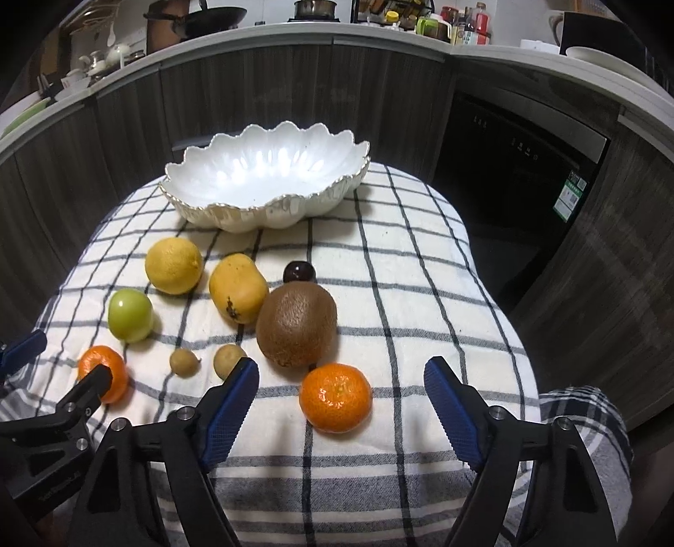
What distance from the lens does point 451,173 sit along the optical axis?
2.359ft

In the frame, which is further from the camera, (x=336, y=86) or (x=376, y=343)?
(x=336, y=86)

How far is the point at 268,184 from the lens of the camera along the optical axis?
351 mm

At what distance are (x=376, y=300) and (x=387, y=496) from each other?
164 mm

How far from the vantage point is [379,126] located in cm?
74.4

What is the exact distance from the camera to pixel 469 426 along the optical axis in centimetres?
6.1

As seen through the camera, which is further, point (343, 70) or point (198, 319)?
point (343, 70)

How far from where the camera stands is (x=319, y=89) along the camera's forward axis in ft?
2.088

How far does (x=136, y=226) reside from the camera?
289mm

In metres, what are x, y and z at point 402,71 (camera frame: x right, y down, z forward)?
(0.192, -0.686, 0.583)

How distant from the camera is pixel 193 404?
15.5 centimetres

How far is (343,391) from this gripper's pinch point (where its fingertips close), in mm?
26

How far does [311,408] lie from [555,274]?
18.03 inches

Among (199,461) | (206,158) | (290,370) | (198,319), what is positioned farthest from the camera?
(206,158)

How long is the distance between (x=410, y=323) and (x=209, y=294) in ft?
0.612

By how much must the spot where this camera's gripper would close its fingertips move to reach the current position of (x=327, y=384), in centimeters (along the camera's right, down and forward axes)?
(-0.9, 1.9, 1.5)

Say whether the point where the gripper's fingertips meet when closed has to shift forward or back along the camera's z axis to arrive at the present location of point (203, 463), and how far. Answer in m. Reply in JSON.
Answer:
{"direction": "back", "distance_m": 0.080}

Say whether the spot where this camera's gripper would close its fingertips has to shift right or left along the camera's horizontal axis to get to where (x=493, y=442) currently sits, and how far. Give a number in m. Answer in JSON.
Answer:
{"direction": "right", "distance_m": 0.040}

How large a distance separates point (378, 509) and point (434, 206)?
1.222 feet

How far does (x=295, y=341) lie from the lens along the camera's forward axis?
159mm

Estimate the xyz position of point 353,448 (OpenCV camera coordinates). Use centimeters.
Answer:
(0.8, 10.5, 14.8)

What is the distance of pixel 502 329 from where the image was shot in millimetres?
219

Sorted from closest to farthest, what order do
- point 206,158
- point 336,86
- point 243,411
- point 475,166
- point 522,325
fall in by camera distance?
point 243,411 < point 206,158 < point 522,325 < point 475,166 < point 336,86

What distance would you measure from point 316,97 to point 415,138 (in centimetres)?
36.7

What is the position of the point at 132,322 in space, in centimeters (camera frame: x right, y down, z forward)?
(-17.0, 2.7, 16.0)

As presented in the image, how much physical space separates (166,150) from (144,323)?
3.029 feet
